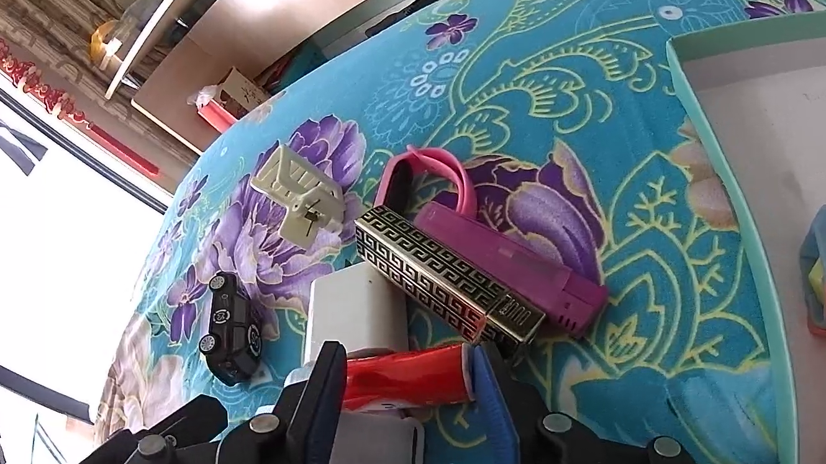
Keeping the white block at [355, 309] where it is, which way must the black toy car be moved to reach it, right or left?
Right.
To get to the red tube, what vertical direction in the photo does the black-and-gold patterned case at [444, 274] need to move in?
Down.
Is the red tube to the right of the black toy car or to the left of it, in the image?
Right.
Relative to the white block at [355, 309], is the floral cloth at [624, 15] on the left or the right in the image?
Right.
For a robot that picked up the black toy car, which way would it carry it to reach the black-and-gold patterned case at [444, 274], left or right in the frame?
Right.
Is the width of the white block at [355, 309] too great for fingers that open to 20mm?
Yes.
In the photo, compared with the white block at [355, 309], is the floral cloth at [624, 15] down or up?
Up.
